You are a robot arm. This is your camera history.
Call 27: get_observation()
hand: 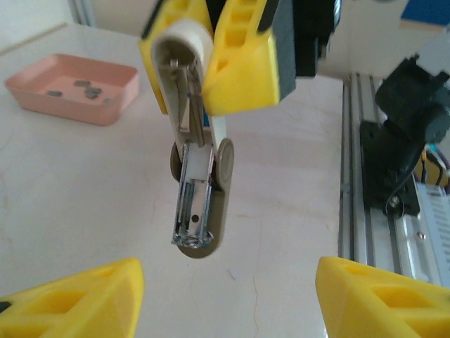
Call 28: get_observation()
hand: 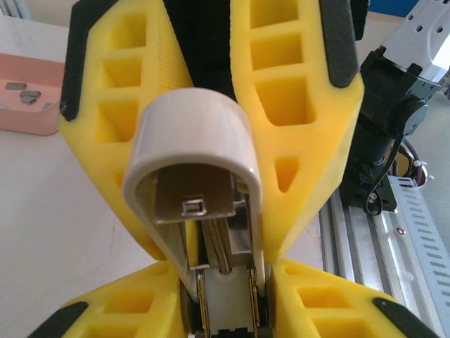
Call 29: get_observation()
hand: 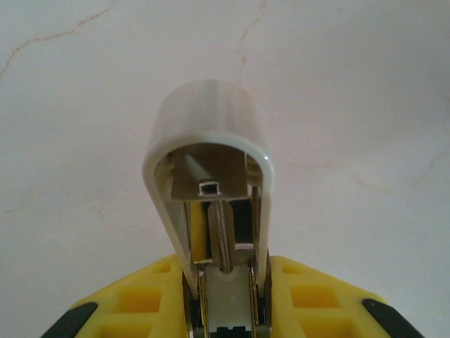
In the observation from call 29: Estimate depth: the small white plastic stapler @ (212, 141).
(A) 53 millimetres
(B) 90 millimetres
A
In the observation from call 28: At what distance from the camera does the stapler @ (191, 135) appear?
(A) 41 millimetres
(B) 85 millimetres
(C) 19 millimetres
A
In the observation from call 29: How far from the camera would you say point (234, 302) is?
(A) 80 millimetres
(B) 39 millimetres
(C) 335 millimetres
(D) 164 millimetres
A
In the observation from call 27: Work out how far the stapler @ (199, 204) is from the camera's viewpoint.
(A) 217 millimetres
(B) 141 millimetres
B
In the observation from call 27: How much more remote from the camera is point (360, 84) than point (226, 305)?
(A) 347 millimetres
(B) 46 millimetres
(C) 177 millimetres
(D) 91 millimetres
A
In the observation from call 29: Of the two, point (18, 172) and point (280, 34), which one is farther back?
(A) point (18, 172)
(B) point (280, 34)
B
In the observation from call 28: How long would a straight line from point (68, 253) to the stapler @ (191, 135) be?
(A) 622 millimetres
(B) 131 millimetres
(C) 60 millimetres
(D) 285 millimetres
D
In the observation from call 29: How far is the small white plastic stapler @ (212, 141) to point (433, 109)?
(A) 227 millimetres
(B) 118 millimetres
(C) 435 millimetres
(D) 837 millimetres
A
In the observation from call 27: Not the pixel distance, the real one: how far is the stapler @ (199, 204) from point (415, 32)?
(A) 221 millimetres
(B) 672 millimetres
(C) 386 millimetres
B
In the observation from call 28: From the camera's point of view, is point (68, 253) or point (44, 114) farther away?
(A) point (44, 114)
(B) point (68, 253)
A
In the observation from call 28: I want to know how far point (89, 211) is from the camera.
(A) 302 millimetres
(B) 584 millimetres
A
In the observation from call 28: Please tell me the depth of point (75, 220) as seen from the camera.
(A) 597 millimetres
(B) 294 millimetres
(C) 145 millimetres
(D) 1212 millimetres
B
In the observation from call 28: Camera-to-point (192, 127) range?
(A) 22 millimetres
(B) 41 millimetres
B
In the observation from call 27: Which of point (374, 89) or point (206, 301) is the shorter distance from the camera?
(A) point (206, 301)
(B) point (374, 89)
A
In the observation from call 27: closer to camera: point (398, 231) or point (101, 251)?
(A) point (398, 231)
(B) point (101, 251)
B
